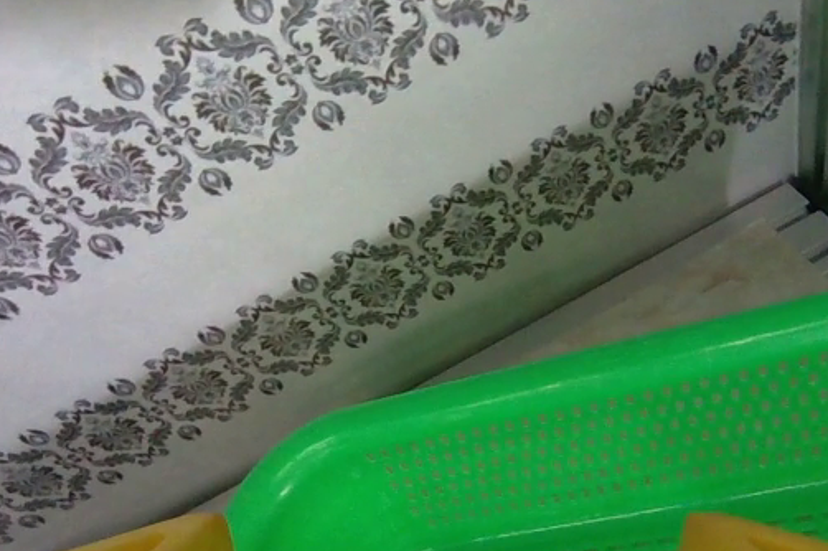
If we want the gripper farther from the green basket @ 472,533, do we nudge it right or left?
Left.
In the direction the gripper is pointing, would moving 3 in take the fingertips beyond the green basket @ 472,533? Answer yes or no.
No.
